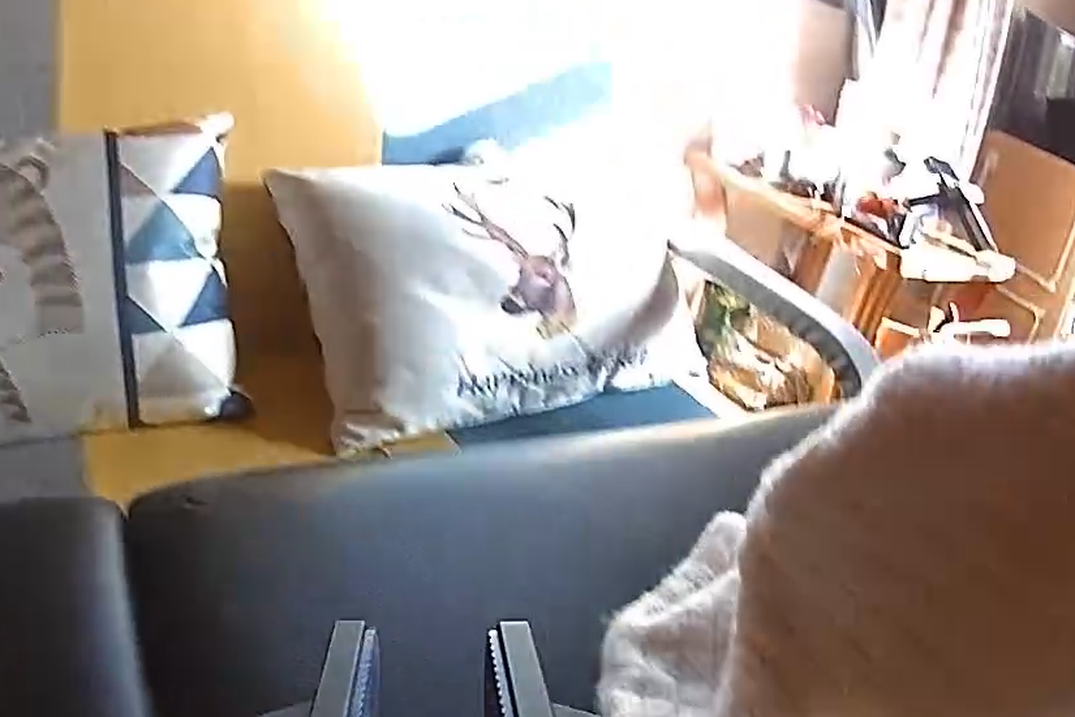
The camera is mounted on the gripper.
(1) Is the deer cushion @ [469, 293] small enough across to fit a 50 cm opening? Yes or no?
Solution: Yes.
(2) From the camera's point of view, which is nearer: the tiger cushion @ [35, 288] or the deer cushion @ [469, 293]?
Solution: the tiger cushion
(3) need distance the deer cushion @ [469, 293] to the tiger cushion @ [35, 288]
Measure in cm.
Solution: They're about 44.7 cm apart.
